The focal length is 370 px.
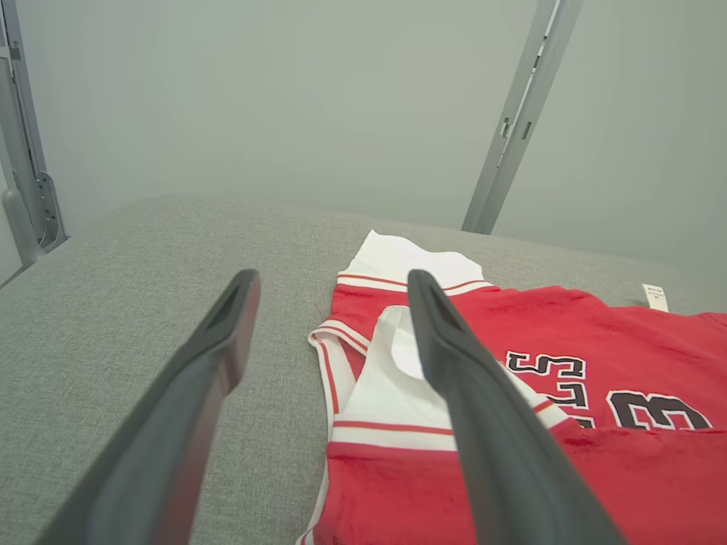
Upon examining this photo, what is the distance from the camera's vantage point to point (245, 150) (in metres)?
0.755

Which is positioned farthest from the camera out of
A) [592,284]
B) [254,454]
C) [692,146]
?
[692,146]

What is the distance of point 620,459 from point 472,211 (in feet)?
2.183

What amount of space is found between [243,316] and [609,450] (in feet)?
0.894

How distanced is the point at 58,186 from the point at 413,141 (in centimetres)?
81.1

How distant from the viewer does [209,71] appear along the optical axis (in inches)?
26.52

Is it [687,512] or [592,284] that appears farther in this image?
[592,284]

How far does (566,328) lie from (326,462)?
0.854 feet

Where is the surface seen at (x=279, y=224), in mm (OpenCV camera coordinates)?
(-104, -61, 452)

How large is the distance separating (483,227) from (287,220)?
55.9cm

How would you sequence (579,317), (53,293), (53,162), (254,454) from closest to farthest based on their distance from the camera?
(254,454), (53,293), (579,317), (53,162)

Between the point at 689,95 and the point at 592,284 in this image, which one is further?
the point at 689,95

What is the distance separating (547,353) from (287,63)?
65.8 centimetres

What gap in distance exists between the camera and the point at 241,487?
0.200 meters

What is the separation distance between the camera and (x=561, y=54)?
70.4 centimetres

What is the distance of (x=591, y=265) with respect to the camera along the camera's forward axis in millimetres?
527

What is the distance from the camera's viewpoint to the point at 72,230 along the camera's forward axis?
82.0 cm

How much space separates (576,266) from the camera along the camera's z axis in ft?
1.665

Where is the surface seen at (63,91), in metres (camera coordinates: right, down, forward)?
(-0.611, -0.373, 0.663)

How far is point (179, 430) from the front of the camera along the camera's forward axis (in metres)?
0.062

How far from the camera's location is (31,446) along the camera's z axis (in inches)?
7.36

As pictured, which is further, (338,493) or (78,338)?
(78,338)

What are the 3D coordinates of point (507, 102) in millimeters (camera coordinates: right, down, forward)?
(281, -336, 744)
